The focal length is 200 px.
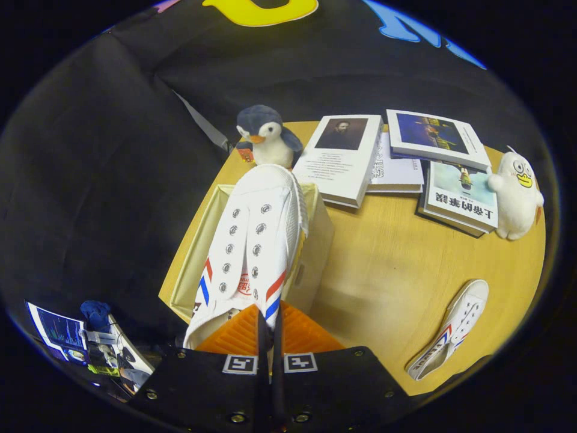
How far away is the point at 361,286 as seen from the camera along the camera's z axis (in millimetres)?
326

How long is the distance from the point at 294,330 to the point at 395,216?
352 mm

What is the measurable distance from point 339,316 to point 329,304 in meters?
0.034

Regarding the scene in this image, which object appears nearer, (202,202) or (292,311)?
(292,311)

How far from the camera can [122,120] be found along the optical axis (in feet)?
1.666

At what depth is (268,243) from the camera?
0.444 feet

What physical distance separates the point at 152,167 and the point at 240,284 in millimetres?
861

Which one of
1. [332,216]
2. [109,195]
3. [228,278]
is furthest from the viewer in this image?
[109,195]

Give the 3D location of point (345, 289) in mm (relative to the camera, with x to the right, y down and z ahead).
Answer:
(110, 154, 334)

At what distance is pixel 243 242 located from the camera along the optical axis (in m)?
0.148

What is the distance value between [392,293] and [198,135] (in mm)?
1032

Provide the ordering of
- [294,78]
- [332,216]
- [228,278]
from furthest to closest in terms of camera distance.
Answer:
[294,78] > [332,216] > [228,278]

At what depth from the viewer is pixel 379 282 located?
0.318m

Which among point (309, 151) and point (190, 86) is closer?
point (309, 151)

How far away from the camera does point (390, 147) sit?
35.4 cm

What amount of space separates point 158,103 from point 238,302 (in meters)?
0.983

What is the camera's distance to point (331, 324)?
0.308 m

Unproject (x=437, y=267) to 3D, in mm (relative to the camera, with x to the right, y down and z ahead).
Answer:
(287, 106, 284)

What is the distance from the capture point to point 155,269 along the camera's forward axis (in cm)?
80.8

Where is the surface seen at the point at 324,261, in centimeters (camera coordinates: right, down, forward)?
(6.7, 9.3, 34.9)

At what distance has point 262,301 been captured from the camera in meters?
0.117

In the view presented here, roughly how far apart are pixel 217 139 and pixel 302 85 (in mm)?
629

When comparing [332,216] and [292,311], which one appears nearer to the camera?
[292,311]
